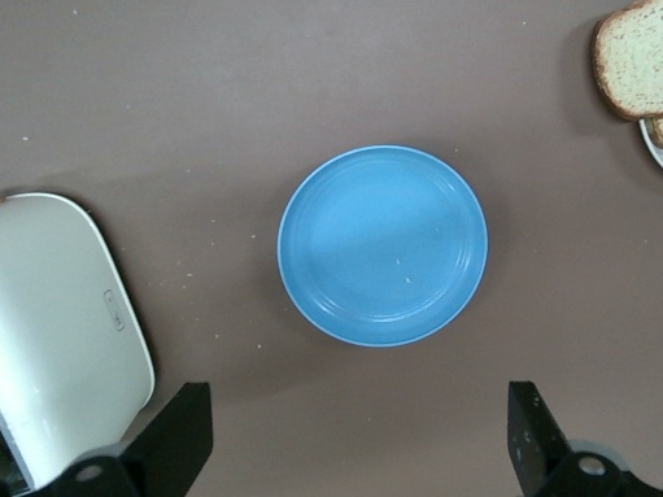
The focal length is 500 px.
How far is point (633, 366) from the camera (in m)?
0.557
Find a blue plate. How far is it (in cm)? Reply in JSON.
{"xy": [382, 248], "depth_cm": 49.3}
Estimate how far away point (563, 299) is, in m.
0.531
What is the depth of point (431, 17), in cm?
46.1
